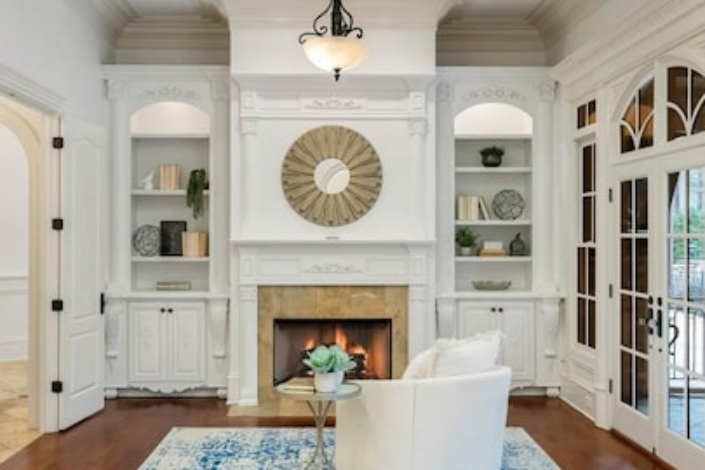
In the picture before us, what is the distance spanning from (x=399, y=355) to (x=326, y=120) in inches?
86.2

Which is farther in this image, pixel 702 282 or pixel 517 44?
pixel 517 44

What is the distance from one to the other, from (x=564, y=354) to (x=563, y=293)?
1.84ft

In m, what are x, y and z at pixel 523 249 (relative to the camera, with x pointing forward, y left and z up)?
(6.77, -1.62, -0.14)

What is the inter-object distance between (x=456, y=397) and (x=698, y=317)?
5.09 feet

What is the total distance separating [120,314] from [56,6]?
8.79 feet

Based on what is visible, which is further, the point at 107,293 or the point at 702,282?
the point at 107,293

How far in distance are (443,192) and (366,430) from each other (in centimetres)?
303

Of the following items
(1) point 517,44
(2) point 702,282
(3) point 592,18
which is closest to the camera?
(2) point 702,282

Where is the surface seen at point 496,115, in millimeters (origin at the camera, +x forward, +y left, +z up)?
(7022, -1424, 1178)

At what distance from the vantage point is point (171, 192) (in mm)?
6533

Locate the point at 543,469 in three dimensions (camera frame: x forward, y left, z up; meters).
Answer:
(4.56, -1.22, -1.49)

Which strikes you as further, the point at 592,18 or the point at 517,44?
the point at 517,44

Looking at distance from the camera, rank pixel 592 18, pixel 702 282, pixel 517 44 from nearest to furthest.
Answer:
1. pixel 702 282
2. pixel 592 18
3. pixel 517 44

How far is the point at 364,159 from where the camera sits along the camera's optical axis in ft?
20.6

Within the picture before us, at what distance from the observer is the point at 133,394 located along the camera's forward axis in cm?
653

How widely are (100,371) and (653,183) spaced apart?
15.2 feet

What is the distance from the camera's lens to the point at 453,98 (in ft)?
21.6

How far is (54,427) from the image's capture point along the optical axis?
5.42 meters

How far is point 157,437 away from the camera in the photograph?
5249mm

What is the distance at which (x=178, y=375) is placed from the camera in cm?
650

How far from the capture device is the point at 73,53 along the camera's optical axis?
5691mm

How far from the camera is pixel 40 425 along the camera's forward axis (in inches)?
215
